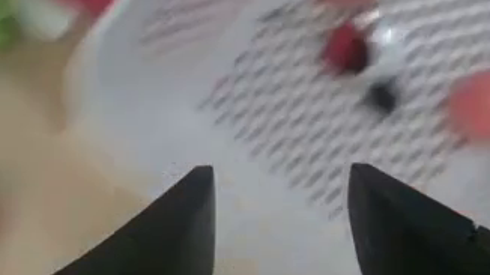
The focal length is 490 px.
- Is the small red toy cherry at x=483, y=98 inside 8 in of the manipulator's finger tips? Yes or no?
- yes
